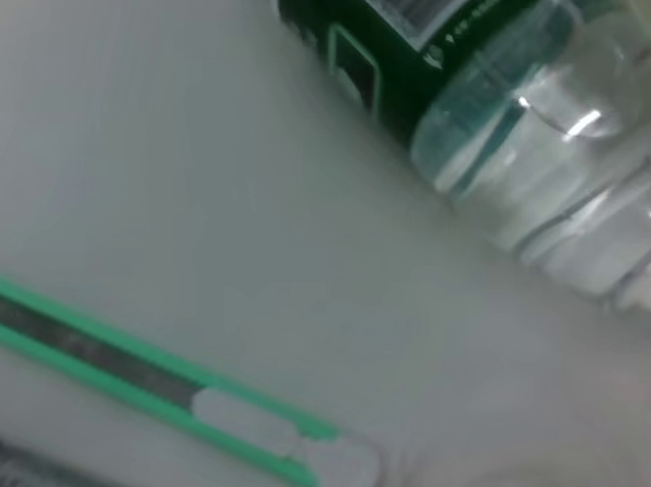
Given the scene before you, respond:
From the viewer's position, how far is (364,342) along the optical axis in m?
0.25

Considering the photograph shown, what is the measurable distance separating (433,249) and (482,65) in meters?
0.06

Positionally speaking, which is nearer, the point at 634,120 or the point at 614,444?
the point at 634,120

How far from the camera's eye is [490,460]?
0.790 feet

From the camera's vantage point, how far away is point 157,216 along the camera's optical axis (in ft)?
0.89

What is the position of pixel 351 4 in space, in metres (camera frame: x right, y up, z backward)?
(0.006, 0.056, -0.224)

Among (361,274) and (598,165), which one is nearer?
(598,165)

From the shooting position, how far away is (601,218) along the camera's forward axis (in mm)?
212

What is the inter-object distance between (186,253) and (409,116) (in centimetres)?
7.7

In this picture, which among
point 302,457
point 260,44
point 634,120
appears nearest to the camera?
point 634,120

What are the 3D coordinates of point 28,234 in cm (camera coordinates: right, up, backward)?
(-8.3, 0.2, -27.2)

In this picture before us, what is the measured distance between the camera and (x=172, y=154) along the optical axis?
0.902ft

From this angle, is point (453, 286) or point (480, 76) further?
point (453, 286)

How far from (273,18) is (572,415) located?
13.8cm

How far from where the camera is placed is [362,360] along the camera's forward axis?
25.1cm

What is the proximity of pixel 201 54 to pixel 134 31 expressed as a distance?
23 millimetres

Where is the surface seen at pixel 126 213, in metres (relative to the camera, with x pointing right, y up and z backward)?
(-0.055, 0.008, -0.271)

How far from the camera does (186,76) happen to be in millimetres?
282

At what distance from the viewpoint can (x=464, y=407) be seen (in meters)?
0.24

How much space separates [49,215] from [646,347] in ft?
0.53

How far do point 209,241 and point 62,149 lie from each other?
54mm

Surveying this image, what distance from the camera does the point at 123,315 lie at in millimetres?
262

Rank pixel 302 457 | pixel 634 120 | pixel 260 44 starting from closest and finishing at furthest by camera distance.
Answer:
pixel 634 120 → pixel 302 457 → pixel 260 44
